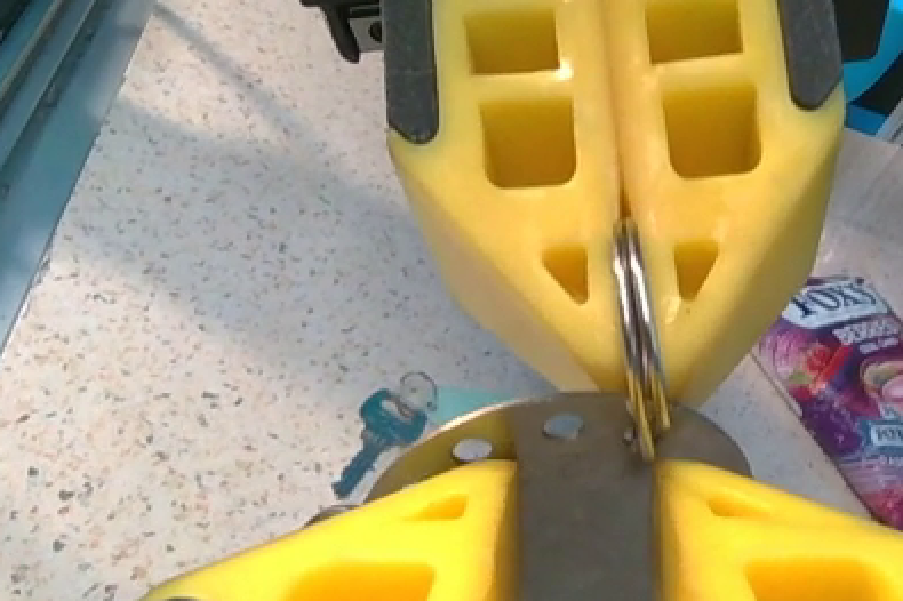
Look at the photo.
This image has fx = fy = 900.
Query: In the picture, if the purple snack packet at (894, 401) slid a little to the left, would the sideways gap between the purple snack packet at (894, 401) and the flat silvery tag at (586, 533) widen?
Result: No
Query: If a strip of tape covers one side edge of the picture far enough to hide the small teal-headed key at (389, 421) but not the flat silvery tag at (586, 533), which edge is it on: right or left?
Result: Left
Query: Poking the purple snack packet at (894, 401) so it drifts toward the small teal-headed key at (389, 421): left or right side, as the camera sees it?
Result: Right
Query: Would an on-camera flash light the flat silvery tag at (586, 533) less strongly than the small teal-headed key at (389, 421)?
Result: No
